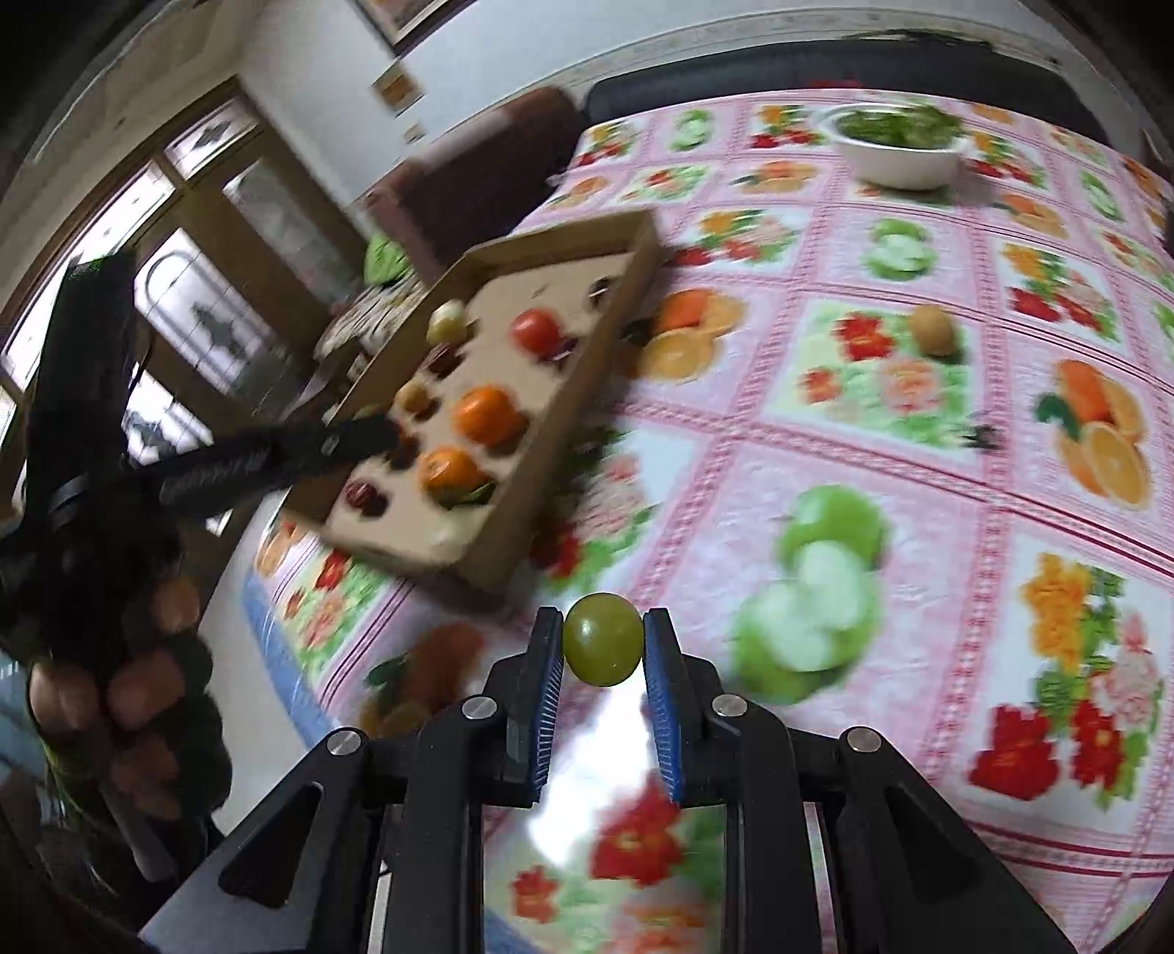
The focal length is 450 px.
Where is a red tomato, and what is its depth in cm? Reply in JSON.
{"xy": [536, 329], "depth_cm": 26.0}
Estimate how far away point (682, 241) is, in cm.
31.0
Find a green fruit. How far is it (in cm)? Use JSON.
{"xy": [601, 627], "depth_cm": 11.3}
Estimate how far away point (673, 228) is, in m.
0.326
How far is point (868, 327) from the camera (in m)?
0.196
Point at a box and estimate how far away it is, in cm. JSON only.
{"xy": [552, 266], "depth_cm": 35.9}
